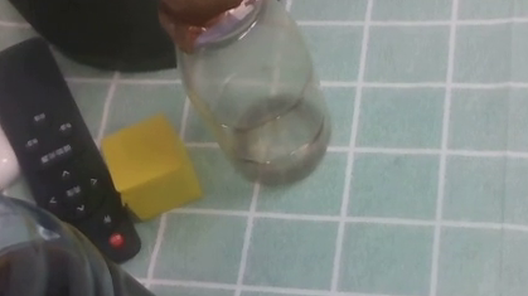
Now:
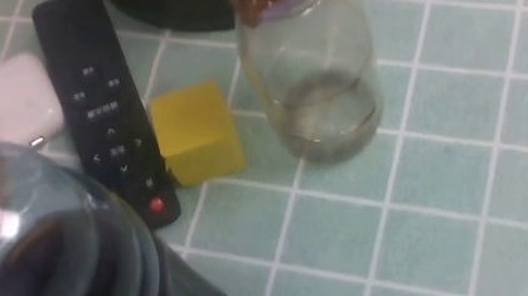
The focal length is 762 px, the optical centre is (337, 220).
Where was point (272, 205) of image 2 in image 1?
[232, 230]
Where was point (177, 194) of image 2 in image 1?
[136, 228]
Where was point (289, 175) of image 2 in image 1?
[245, 200]
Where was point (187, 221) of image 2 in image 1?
[148, 253]
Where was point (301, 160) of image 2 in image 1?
[256, 184]
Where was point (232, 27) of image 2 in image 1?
[175, 60]
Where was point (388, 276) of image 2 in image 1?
[350, 287]
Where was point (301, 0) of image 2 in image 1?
[235, 24]
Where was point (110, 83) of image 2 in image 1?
[62, 128]
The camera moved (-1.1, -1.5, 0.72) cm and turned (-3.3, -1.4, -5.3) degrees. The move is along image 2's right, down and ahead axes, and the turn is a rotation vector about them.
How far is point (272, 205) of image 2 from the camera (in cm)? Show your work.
In image 1: (232, 230)
Lens distortion: small
With the camera's turn undone = (232, 230) rotated by (3.3, 1.4, 5.3) degrees = (252, 177)
Parallax in y = 177 − 205 = -28 px
Pixels from centre = 177 − 220 = -43 px
Depth = (focal length × move down − pixels from centre × move ahead) ÷ parallax = (762 × (-1.5) − (-43) × 0.72) ÷ (-28) = (-1143 − (-30.96)) ÷ (-28) = -1112.04 ÷ (-28) = 39.7 cm
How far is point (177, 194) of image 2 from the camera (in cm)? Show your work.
In image 1: (136, 228)
Lens distortion: small
With the camera's turn undone = (136, 228) rotated by (3.3, 1.4, 5.3) degrees = (158, 167)
Parallax in y = 167 − 194 = -27 px
Pixels from centre = 167 − 220 = -53 px
Depth = (focal length × move down − pixels from centre × move ahead) ÷ parallax = (762 × (-1.5) − (-53) × 0.72) ÷ (-27) = (-1143 − (-38.16)) ÷ (-27) = -1104.84 ÷ (-27) = 40.9 cm
